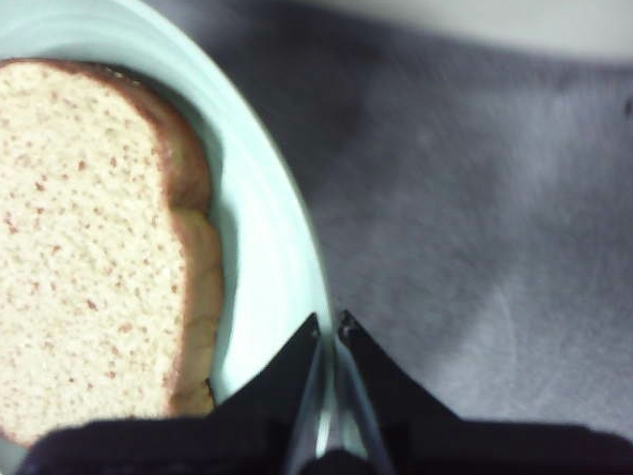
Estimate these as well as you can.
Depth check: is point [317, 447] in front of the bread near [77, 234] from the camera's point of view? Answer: Yes
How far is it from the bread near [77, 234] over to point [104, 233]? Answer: 11 millimeters
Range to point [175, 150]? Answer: 143 millimeters
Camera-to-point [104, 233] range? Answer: 153 millimeters
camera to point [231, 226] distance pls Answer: 152 millimeters
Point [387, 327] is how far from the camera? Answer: 205 millimeters
